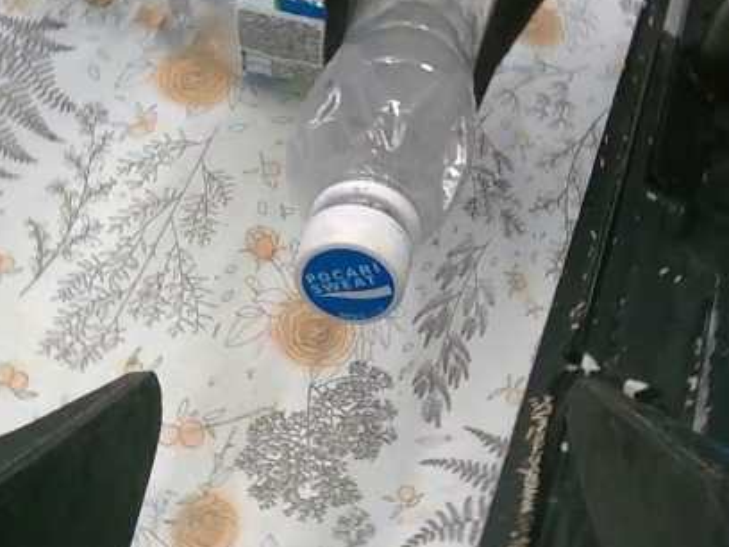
From where this photo was taken, how far away is point (393,544) in centimeters? No need to be exact.
30
Depth of point (672,492) from the viewer in centimeters? No need to be exact.
10
What's nearer the camera in this picture, point (713,8) or point (663,258)?
point (663,258)
Guess how far point (249,0) is from the lens. (in centimeters) No need to be exact.
37
Camera-wise, point (444,90) or point (109,206), which is closer?
point (444,90)
Find the distance between point (393,544) and point (713,8). (in centimeters) No need to be exact.
42
Measure point (249,0) to point (444,90), straight line. (in centimeters) No need to be exact.
19
